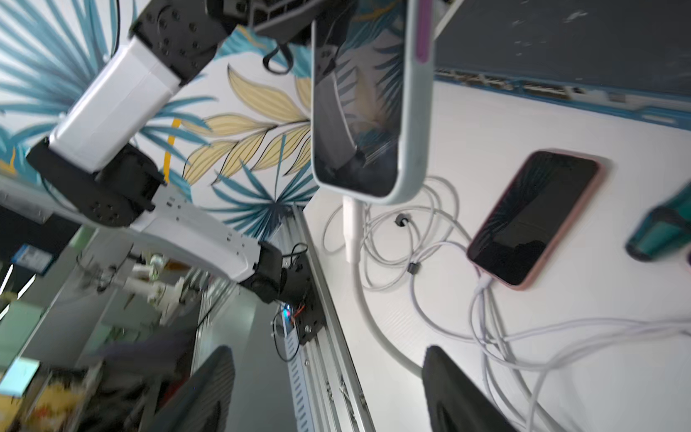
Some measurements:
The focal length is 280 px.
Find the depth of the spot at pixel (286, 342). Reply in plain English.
576 millimeters.
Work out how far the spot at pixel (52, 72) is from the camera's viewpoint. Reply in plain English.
519 millimeters.
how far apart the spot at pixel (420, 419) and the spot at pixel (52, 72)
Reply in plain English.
About 863 millimeters apart.
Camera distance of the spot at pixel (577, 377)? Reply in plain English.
I'd estimate 257 millimeters.
